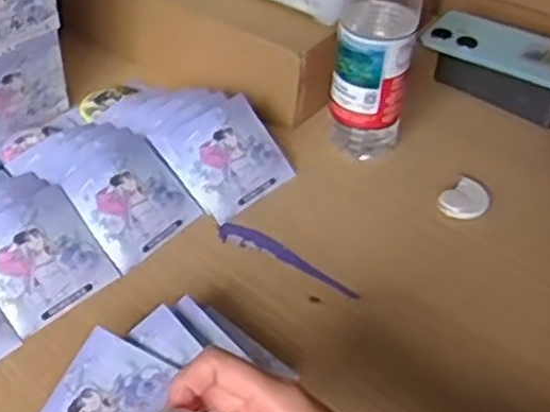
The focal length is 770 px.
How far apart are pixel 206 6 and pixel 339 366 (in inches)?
15.20

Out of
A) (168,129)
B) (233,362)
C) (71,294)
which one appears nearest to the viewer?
(233,362)

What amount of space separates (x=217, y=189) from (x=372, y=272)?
0.14 meters

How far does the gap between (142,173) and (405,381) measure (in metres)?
0.26

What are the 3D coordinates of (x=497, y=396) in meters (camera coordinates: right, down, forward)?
(0.146, 0.126, 0.531)

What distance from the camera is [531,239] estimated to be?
0.64m

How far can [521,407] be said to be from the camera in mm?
526

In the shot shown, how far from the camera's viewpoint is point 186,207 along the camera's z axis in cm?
63.0

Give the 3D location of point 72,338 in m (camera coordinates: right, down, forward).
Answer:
(-0.143, 0.094, 0.535)

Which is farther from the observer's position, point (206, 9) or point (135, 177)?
point (206, 9)

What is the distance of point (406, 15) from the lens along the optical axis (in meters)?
0.67

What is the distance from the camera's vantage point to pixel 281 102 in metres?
0.73

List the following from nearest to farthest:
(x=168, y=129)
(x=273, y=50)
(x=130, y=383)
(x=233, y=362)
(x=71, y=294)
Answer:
(x=233, y=362) → (x=130, y=383) → (x=71, y=294) → (x=168, y=129) → (x=273, y=50)

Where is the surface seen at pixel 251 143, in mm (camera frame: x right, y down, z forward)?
(-21, -53, 660)

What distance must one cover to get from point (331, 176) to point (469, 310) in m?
0.17

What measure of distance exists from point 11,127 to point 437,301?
1.306 feet

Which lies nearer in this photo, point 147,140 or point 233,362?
point 233,362

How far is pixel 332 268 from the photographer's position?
604 millimetres

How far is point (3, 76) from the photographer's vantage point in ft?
2.15

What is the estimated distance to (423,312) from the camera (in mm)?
575

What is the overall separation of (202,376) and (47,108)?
420 millimetres

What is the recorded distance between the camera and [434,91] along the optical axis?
30.59 inches

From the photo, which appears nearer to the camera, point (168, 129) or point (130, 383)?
point (130, 383)
